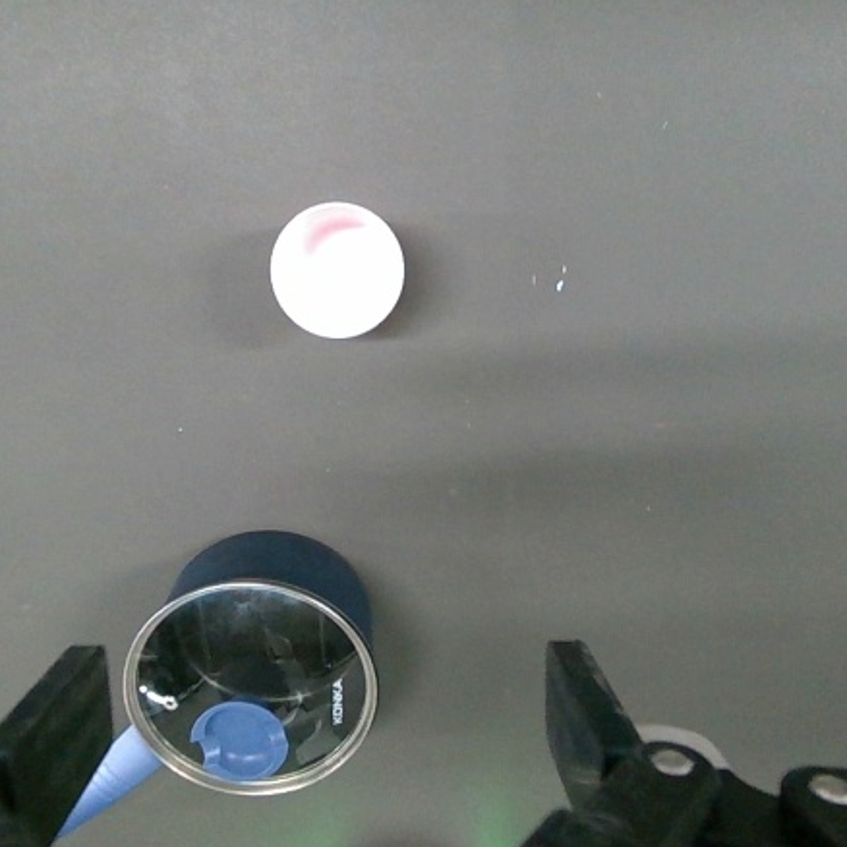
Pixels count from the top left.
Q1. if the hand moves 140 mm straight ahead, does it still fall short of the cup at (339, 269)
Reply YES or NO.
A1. YES.

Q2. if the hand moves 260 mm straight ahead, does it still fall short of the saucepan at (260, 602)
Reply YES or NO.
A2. YES.

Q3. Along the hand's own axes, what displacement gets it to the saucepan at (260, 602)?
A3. It's 71 mm left, 101 mm down and 342 mm forward in the gripper's frame.

